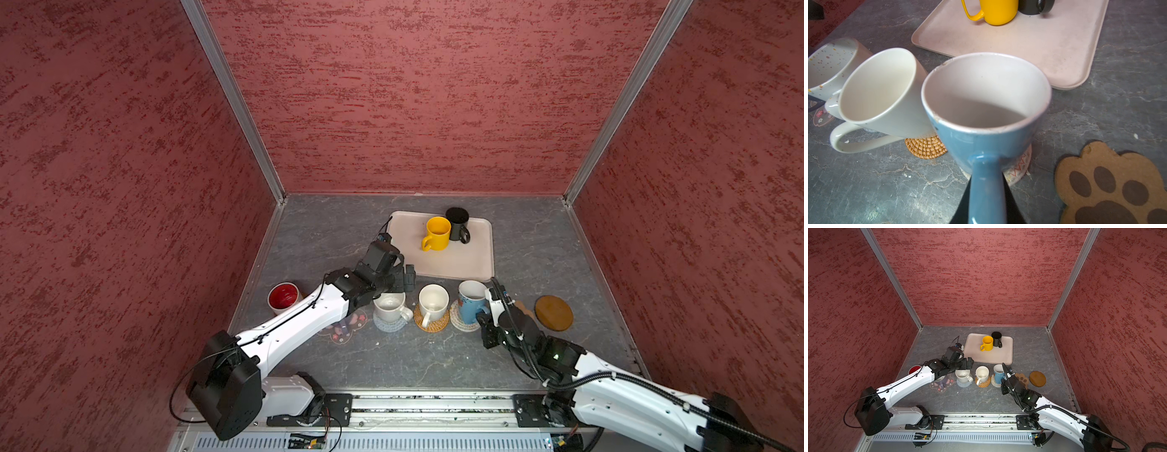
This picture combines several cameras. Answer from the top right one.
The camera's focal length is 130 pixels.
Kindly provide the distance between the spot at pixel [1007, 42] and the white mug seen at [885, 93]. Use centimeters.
22.5 centimeters
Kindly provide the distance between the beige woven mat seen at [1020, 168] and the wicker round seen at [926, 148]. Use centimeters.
14.1 centimeters
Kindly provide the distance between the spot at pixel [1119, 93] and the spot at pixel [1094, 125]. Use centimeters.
6.2 centimeters
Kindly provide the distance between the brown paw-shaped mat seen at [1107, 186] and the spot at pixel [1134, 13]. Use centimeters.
29.3 centimeters
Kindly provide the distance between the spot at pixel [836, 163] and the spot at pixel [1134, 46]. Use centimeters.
53.9 centimeters
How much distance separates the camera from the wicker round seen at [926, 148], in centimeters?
19.7 centimeters
